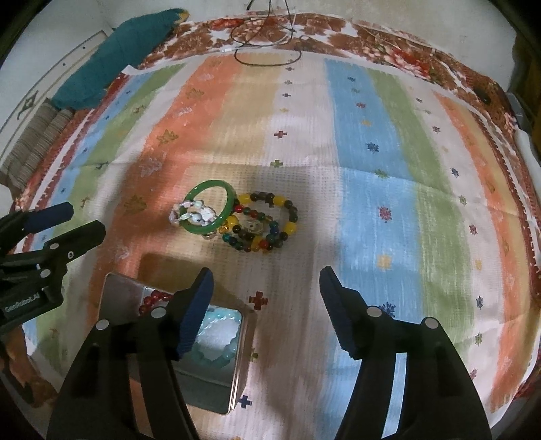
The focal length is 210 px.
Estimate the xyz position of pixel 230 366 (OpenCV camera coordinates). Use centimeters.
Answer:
(-3.9, 14.5, 16.9)

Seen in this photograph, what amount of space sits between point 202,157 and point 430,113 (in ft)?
1.64

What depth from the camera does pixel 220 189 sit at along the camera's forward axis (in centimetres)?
25.3

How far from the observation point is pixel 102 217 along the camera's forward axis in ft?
0.79

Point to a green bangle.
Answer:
[232,203]

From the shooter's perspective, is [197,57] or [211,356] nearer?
[211,356]

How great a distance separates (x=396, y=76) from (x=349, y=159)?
0.42m

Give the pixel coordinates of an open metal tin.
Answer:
(238, 379)

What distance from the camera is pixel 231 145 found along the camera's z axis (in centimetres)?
28.1

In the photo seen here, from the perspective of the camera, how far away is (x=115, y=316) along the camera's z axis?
0.15 meters

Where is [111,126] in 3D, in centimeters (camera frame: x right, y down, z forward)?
(-36.5, -21.8, 33.9)

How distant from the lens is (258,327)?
187 millimetres

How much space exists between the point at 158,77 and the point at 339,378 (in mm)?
719

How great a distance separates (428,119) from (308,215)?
1.243 ft

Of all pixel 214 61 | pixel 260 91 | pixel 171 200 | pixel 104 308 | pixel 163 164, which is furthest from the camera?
pixel 214 61

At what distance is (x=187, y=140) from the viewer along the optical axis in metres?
0.29

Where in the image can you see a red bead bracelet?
(152, 300)

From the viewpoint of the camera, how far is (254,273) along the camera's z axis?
211 mm

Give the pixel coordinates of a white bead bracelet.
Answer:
(198,215)

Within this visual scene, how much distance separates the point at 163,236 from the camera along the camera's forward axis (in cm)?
22.9

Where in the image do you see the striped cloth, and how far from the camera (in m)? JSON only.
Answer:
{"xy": [372, 135], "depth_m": 0.283}

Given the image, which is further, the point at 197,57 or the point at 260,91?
the point at 197,57
